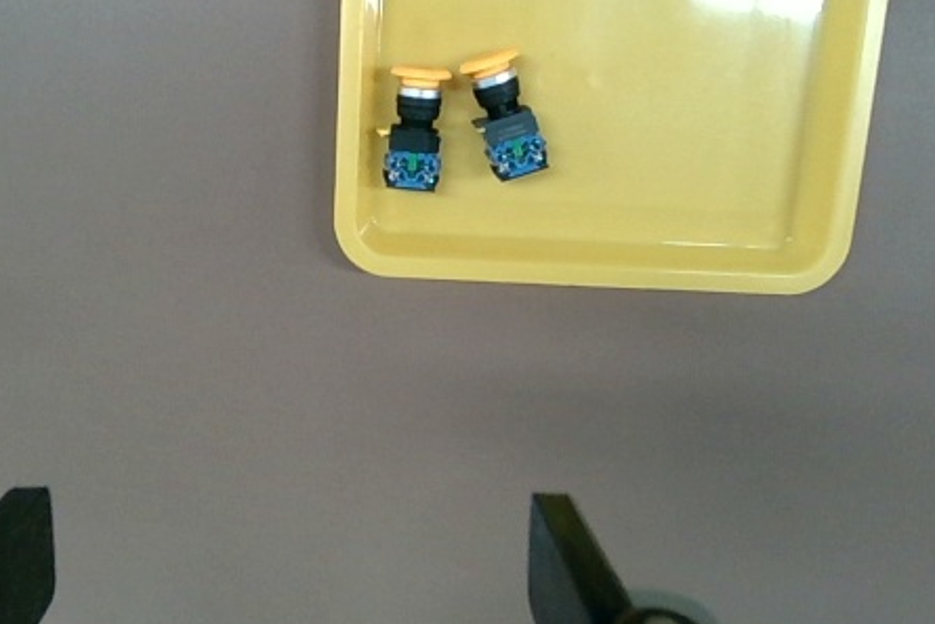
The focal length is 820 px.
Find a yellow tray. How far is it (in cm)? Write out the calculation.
Pixel: (610, 272)
Opposite edges: (339, 63), (875, 81)
Span in pixels = √((875 − 339)² + (81 − 63)²) = 536 px
Physical span ≈ 33.7 cm
Depth = focal length × physical span ÷ span in pixels = 820 × 33.7 ÷ 536 = 51.6 cm
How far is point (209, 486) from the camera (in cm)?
60.4
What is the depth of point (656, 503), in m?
0.590
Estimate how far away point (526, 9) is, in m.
0.530
